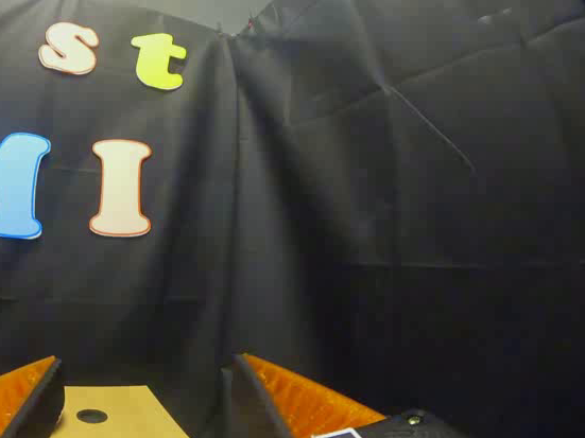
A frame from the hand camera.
(1) Distance, the point at column 237, row 229 to the point at column 135, row 182 in metres?
Solution: About 0.335 meters.
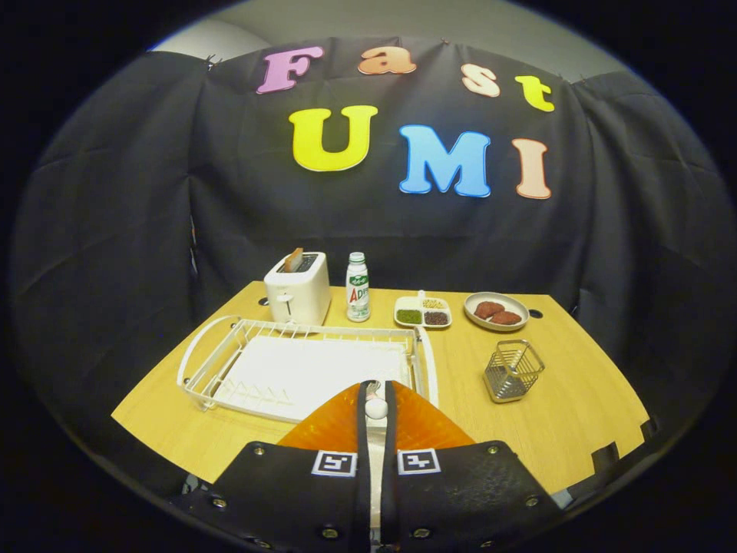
(2) Distance, the point at column 495, row 357 to the white toaster at column 298, row 292 in metres?
Solution: About 0.427 meters.
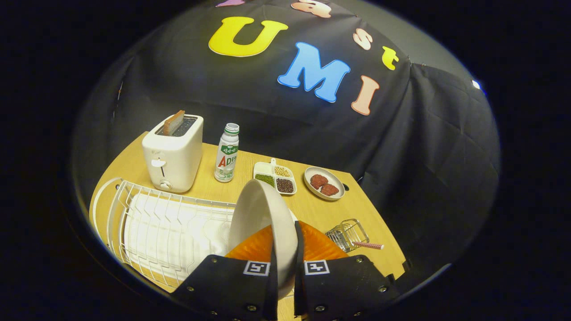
(3) Distance, the wooden table at column 312, row 207 to the white toaster at column 173, row 154 in metres?
Solution: About 0.441 meters.
